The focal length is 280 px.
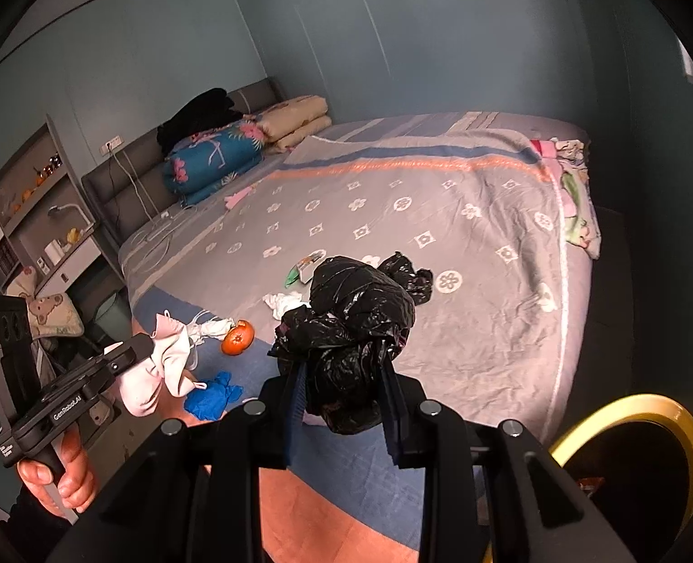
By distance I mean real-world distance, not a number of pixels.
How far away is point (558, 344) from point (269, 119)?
1897 mm

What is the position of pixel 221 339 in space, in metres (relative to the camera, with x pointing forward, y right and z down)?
(0.475, -0.232, 0.109)

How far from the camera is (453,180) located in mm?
615

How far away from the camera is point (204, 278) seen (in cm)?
69.7

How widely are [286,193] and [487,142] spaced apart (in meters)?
0.668

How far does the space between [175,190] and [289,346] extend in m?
1.834

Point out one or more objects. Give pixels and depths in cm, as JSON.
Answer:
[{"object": "crumpled black plastic bag", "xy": [353, 324], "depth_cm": 11.1}]

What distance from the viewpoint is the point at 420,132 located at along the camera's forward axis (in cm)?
116.0

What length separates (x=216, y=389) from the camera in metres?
0.359

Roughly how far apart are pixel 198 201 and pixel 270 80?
1.484m

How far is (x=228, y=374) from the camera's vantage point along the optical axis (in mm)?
403

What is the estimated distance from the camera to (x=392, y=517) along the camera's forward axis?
0.199 metres

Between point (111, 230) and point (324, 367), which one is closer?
point (324, 367)

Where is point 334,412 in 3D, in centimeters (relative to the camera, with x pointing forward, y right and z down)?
(11.0, -0.5, 5.6)

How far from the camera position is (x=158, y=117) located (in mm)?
1498

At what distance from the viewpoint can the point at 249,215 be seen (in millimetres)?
891

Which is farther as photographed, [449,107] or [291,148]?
[291,148]

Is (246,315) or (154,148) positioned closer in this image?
(246,315)
